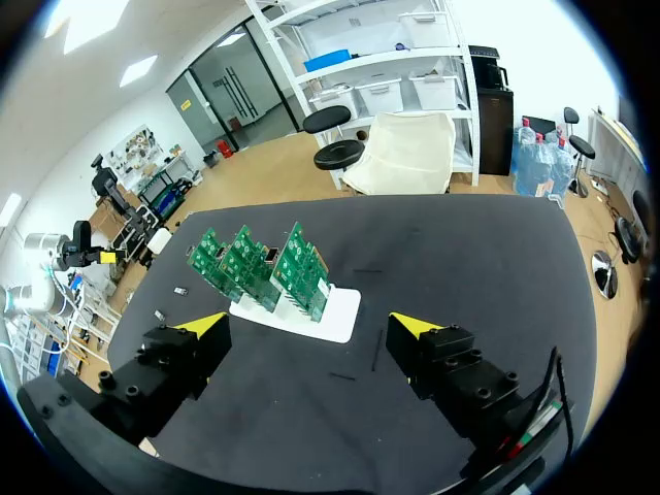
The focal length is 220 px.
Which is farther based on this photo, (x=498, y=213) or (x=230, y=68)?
(x=230, y=68)

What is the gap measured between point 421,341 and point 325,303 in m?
0.21

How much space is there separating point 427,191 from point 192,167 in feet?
14.70

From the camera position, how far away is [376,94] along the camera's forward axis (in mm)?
1075

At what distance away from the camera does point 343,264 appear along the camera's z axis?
34.7 centimetres

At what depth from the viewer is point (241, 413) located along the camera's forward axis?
227mm

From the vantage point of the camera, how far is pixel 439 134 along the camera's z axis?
2.871ft

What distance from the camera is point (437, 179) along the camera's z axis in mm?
878

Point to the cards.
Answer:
(270, 270)

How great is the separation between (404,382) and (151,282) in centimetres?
75.2

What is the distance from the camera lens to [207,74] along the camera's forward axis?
2.61 m

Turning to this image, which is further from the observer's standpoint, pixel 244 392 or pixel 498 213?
pixel 498 213

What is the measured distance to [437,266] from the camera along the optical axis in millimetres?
275

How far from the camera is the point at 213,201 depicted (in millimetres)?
2732

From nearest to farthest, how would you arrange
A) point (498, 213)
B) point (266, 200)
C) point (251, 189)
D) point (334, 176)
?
1. point (498, 213)
2. point (334, 176)
3. point (266, 200)
4. point (251, 189)

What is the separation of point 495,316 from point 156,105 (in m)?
5.20

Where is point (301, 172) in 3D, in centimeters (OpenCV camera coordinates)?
(-16.3, -73.9, 228.3)

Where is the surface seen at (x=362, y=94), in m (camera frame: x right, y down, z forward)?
(0.284, -0.910, 1.109)
